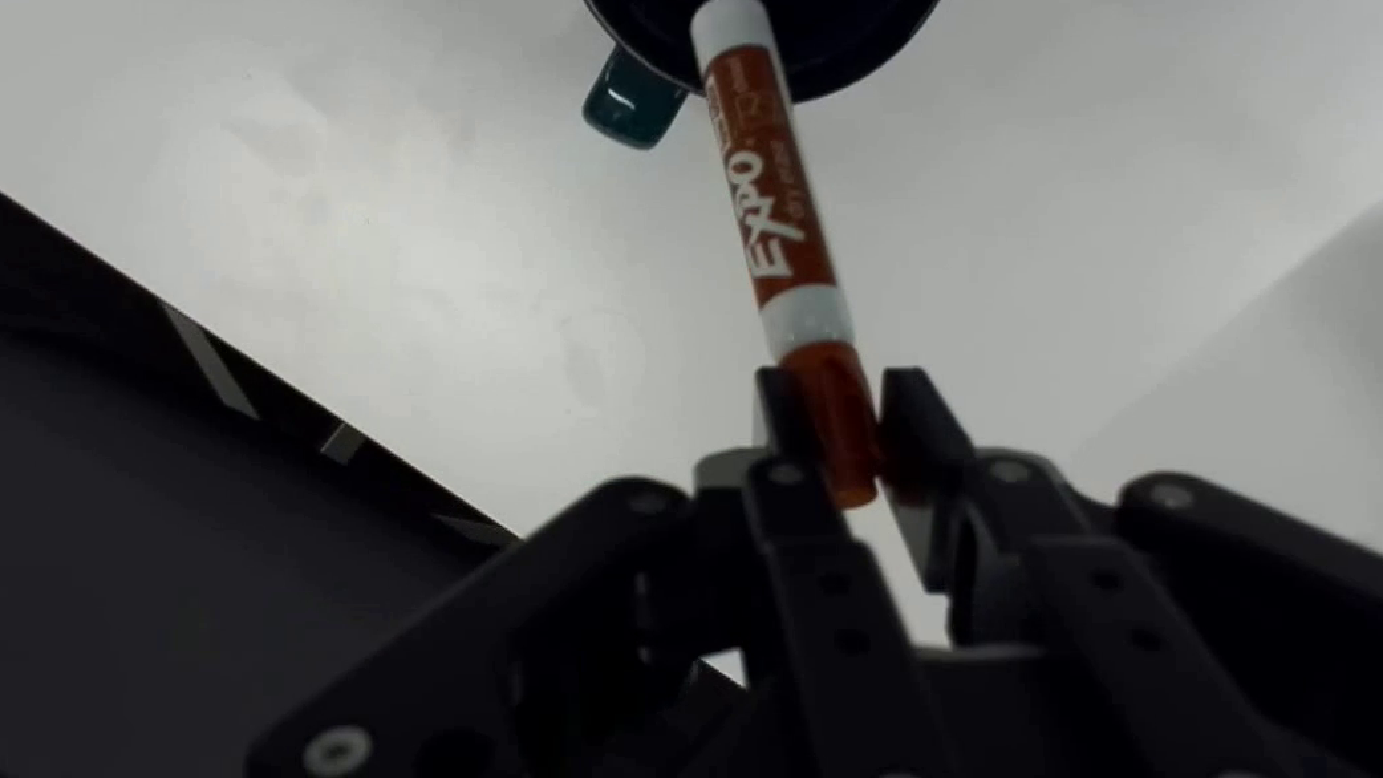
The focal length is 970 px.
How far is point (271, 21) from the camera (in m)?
0.349
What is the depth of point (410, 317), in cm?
39.7
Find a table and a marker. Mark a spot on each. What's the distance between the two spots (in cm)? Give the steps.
Table: at (374, 259), depth ≈ 38.7 cm
Marker: at (770, 170), depth ≈ 19.2 cm
Gap in the image plane ≈ 13.8 cm
Depth gap = 38.7 - 19.2 = 19.5 cm
Distance = sqrt(gap in the image plane^2 + depth gap^2) = sqrt(13.8^2 + 19.5^2) = 23.9 cm
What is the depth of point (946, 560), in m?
0.130
